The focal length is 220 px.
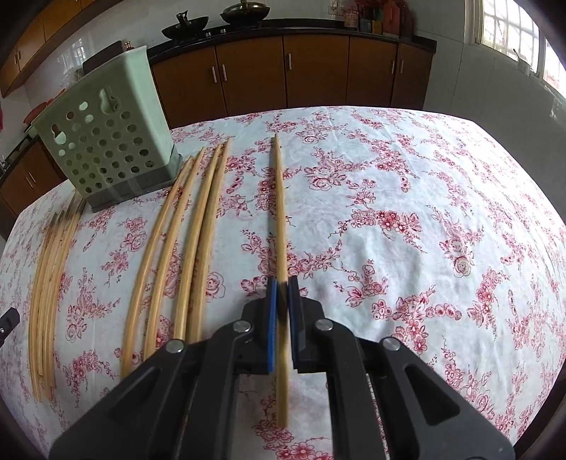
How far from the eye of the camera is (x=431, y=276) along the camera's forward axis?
0.407 feet

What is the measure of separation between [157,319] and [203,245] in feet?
0.201

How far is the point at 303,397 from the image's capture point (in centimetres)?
8.9

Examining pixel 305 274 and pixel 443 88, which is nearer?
pixel 305 274

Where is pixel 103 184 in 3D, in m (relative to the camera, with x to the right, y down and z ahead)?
(-0.189, -0.049, 0.169)

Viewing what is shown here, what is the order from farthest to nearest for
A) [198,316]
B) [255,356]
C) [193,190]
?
1. [193,190]
2. [198,316]
3. [255,356]

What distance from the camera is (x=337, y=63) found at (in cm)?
100.8

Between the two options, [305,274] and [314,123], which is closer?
[305,274]

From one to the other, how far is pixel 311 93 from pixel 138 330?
1.432m

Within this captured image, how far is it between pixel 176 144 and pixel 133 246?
0.160m

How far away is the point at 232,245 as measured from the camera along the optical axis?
0.150m

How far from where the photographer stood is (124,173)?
0.556ft

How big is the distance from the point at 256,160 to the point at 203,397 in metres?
0.204

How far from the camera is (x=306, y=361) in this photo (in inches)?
2.64

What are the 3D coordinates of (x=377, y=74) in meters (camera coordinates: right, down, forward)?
(0.637, -1.048, 1.074)

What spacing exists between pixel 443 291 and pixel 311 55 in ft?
4.443

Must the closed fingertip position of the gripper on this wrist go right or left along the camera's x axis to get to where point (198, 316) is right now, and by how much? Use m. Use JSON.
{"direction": "left", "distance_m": 0.051}

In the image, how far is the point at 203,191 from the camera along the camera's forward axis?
17.7 centimetres

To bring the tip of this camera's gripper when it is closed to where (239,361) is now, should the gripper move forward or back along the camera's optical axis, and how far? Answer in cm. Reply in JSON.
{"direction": "back", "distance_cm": 6.3}

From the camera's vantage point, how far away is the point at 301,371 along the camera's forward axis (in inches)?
2.69

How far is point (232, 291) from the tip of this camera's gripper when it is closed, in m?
0.032

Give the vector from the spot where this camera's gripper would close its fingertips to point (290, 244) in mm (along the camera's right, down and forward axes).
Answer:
(5, -27, 19)

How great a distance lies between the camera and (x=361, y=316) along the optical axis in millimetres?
115

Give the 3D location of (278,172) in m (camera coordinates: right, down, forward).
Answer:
(-0.003, -0.053, 0.193)

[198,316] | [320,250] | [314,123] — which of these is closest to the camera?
[198,316]

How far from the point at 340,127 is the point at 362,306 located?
22.5 centimetres
